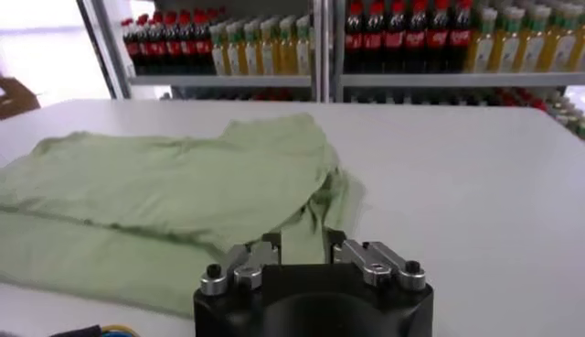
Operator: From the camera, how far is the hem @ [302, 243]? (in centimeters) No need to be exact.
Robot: about 33 cm
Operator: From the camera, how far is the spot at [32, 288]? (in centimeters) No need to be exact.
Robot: about 30 cm
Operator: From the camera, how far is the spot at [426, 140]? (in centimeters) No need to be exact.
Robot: about 51 cm
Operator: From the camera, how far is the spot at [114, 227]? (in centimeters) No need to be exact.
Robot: about 37 cm
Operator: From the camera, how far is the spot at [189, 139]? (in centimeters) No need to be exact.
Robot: about 55 cm
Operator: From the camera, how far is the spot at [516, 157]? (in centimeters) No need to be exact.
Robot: about 45 cm
